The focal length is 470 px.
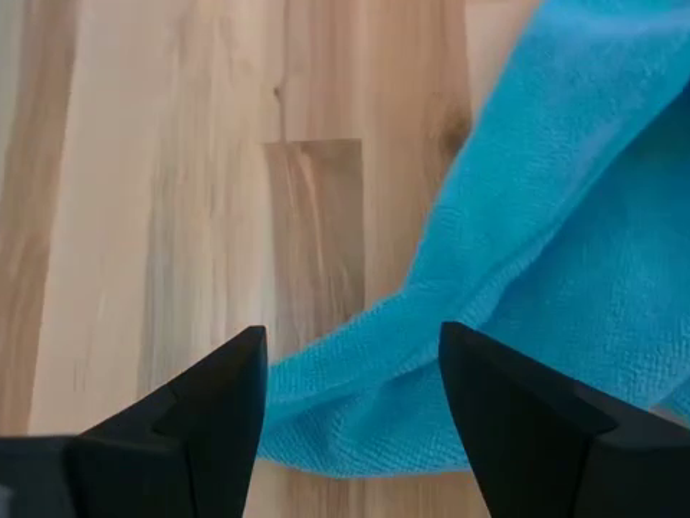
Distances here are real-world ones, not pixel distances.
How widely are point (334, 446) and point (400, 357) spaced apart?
0.123 feet

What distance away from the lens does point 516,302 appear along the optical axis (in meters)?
0.171

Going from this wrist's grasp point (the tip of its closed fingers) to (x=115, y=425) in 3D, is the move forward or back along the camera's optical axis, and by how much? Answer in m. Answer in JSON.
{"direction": "back", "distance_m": 0.051}

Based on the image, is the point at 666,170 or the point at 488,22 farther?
the point at 488,22

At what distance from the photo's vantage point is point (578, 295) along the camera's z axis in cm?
16.8

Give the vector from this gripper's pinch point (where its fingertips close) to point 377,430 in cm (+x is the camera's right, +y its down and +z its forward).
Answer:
(1.0, 3.8, 4.8)

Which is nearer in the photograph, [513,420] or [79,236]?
[513,420]

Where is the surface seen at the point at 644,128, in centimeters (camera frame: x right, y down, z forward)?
(10.9, -4.7, 17.8)

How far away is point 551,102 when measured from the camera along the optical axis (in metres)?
0.178

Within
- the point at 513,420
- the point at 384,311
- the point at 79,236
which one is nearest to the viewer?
the point at 513,420

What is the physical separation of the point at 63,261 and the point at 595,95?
0.707 feet

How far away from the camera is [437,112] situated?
0.195 metres

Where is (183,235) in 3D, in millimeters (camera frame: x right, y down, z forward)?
(-67, -10, 187)

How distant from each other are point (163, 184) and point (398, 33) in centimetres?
12.0

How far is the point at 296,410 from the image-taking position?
0.158 m

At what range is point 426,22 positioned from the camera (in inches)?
8.05

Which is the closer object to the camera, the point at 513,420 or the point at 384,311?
the point at 513,420

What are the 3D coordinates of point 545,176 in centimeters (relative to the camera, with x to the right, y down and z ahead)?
(7.0, -2.9, 17.0)

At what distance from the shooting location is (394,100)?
0.197m

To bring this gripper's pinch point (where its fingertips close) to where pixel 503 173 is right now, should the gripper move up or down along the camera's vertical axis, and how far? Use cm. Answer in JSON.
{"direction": "up", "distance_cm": 5.1}

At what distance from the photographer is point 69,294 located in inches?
7.22

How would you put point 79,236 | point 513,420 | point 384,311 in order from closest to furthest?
1. point 513,420
2. point 384,311
3. point 79,236

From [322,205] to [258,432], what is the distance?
0.112 metres

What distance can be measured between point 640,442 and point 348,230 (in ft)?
0.446

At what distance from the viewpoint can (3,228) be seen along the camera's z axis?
191mm

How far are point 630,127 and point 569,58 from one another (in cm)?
3.6

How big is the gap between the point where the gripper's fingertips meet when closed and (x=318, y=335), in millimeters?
69
